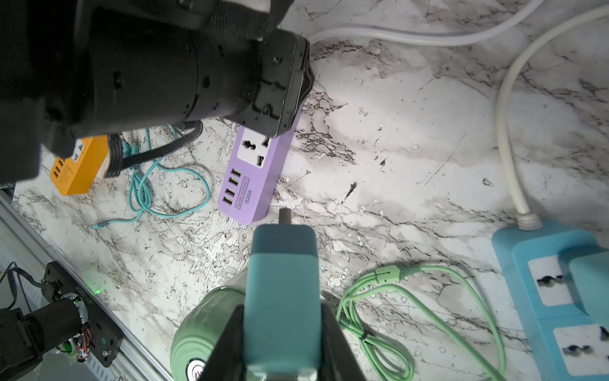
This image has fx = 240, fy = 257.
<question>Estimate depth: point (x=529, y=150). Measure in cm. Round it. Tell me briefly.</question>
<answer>Estimated at 22 centimetres.</answer>
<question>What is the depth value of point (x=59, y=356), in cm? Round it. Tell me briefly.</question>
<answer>Around 42 centimetres.</answer>
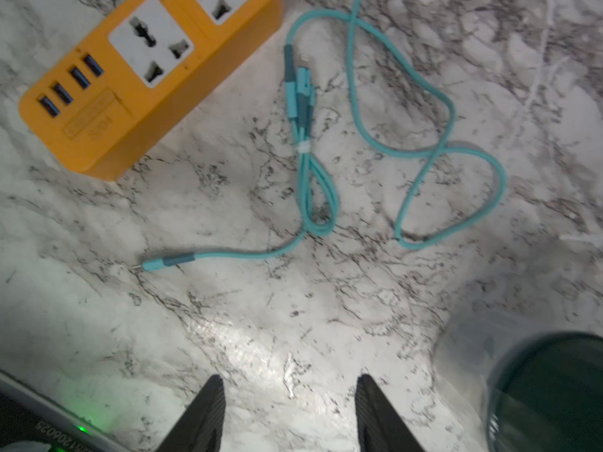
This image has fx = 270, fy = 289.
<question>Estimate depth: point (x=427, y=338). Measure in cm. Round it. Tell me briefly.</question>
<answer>Estimated at 20 centimetres.</answer>
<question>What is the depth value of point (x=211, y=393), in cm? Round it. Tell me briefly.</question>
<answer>Around 8 centimetres.</answer>
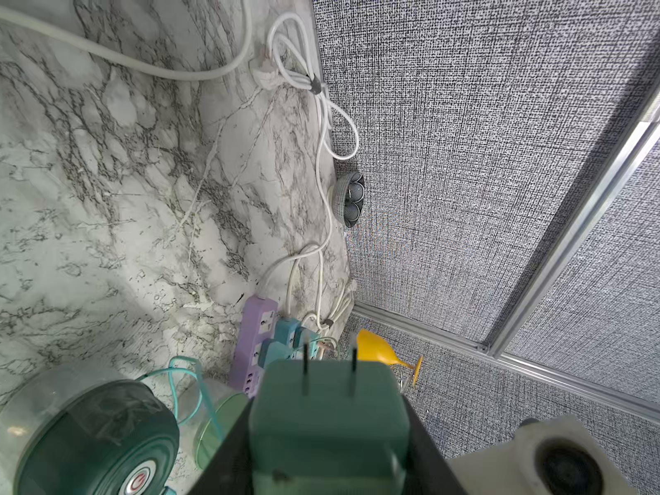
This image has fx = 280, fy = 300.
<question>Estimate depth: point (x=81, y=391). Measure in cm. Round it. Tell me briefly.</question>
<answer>Estimated at 19 centimetres.</answer>
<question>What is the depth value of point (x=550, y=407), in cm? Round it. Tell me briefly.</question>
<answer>Around 76 centimetres.</answer>
